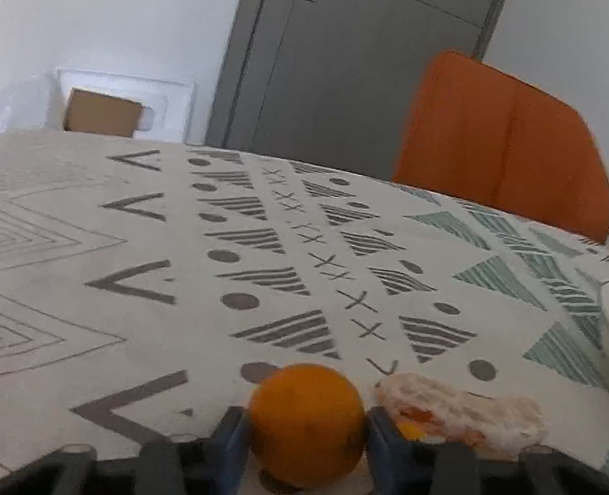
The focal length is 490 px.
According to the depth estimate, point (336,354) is 22 centimeters from the camera.
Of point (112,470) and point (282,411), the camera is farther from point (282,411).
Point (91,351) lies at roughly 18 centimeters from the camera.
